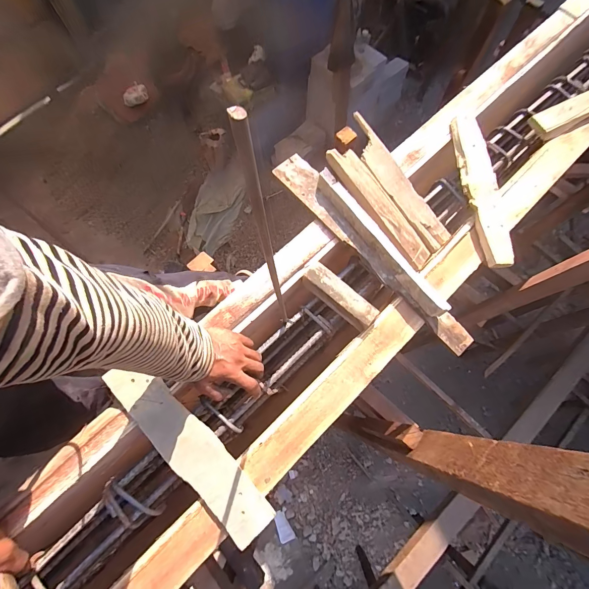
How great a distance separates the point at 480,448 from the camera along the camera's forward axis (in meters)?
0.430

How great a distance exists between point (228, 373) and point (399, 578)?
1.625 m

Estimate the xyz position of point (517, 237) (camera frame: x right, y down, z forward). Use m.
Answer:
(1.138, -0.293, 1.606)

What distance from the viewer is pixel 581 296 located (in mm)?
2071

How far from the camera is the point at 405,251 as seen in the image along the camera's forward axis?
1.956ft

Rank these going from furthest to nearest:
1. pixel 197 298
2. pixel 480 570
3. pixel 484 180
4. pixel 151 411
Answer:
1. pixel 480 570
2. pixel 197 298
3. pixel 484 180
4. pixel 151 411

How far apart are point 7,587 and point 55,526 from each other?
0.096 metres

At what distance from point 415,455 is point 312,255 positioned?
0.421m

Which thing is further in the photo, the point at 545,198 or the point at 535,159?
the point at 545,198

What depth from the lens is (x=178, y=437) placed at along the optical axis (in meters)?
0.498

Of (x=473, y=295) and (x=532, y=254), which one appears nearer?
(x=473, y=295)

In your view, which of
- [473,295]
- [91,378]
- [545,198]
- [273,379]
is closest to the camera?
[273,379]

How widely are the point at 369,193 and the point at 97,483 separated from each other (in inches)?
28.34

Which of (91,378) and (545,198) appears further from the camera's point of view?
(545,198)

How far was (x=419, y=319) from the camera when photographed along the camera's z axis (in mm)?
571

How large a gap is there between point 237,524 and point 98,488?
0.909 feet

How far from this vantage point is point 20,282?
182 millimetres

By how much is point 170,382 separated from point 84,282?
32.0 centimetres

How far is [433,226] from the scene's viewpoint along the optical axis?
2.087 ft

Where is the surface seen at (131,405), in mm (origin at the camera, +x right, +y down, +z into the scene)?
(-265, 180, 511)

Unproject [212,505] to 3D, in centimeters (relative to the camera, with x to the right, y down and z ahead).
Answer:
(-12.2, 31.5, 46.9)

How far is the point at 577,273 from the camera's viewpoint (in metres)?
0.740

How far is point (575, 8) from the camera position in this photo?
792 mm
